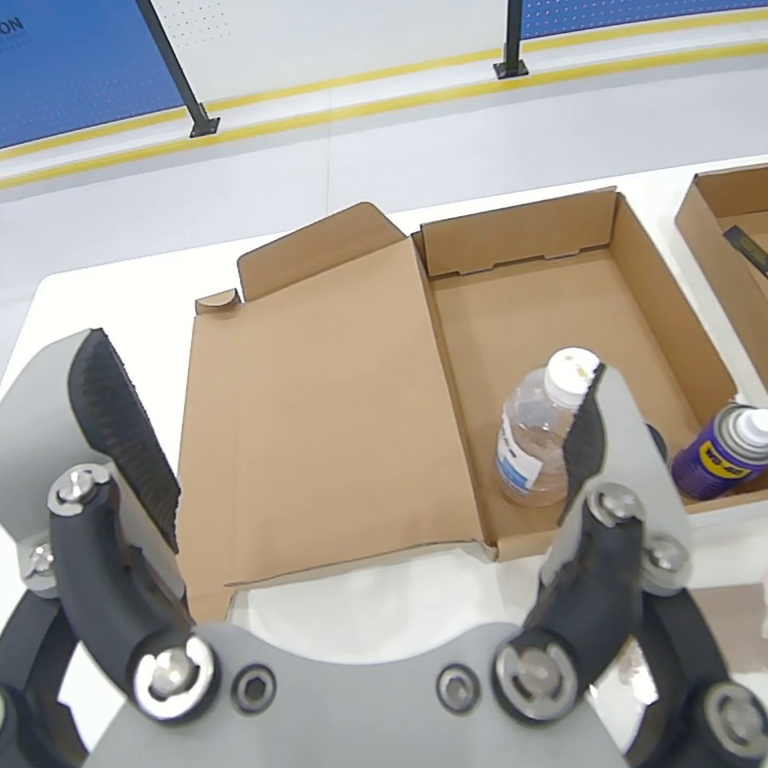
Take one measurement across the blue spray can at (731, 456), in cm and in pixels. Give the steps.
Actual size: about 4.7 cm
Endpoints: (705, 425), (751, 480)
Apparent size = sqrt((751 - 705)^2 + (480 - 425)^2) = 72 px
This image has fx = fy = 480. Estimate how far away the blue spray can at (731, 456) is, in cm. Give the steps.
Depth = focal length * actual size / apparent size = 480 * 4.7 / 72 = 31.3 cm
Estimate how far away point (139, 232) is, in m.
1.97
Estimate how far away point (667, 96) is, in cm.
193.1
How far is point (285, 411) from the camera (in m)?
0.46
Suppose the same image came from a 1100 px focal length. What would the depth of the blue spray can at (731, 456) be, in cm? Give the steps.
Depth = focal length * actual size / apparent size = 1100 * 4.7 / 72 = 71.8 cm
